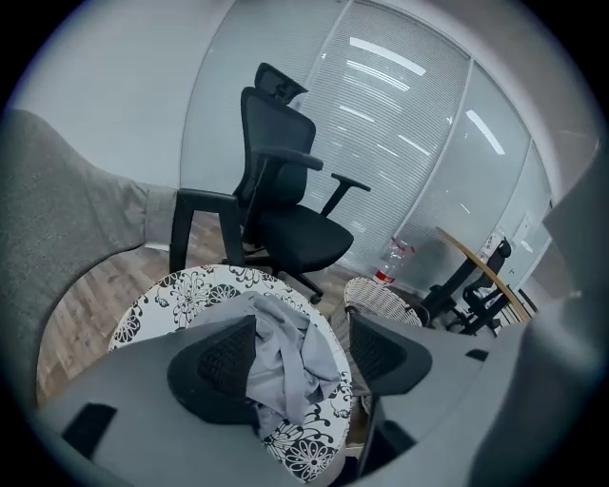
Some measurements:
The camera is separated from pixel (179, 291) by 21 centimetres.
The depth of pixel (215, 207) is 23 centimetres.
Comparing how far pixel (239, 185) and pixel (418, 298) are from the camera, the nearer is pixel (239, 185).
Of pixel (338, 196) and pixel (406, 259), the camera is farther from pixel (406, 259).
The Euclidean distance from pixel (239, 185) to pixel (215, 207) measures 43 centimetres.
The straight-line distance between pixel (406, 259) and pixel (418, 298) is 82 centimetres.
Pixel (295, 373) lies at roughly 14 centimetres from the camera.
